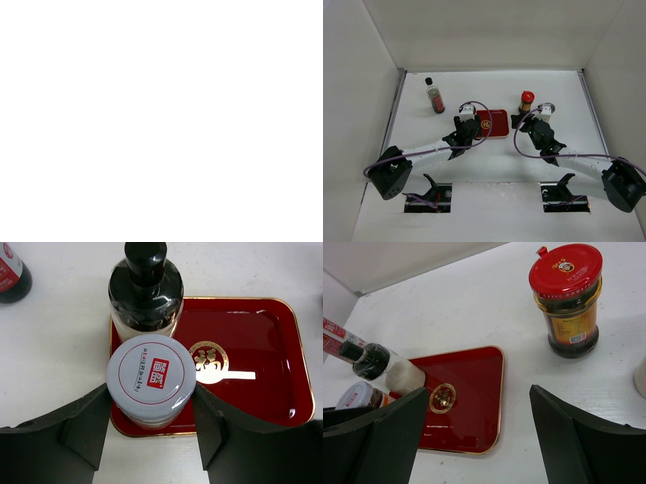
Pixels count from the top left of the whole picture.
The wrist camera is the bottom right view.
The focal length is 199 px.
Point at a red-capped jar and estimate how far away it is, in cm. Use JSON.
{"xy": [570, 302], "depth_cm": 18.7}
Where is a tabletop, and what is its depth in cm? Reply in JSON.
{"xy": [474, 297], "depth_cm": 43.7}
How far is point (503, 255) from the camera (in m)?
0.462
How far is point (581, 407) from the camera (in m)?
0.249
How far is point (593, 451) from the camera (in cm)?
6.3
